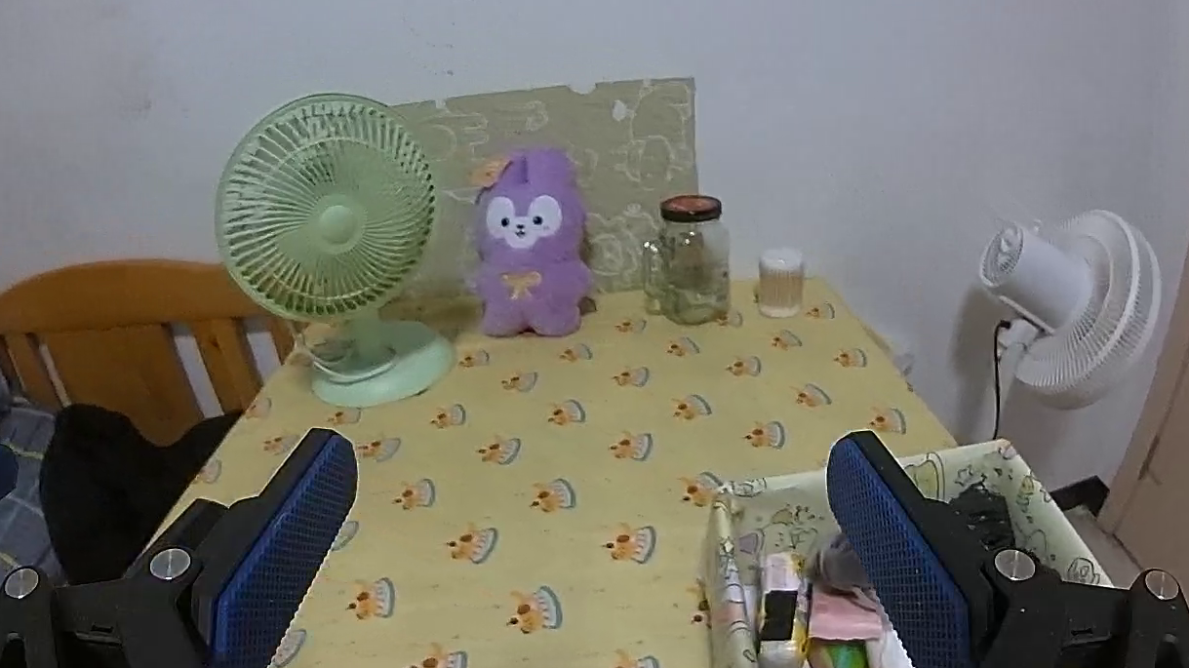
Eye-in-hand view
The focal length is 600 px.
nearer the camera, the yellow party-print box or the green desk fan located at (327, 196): The yellow party-print box
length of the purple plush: 22.2 cm
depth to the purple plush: 69.1 cm
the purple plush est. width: 12.3 cm
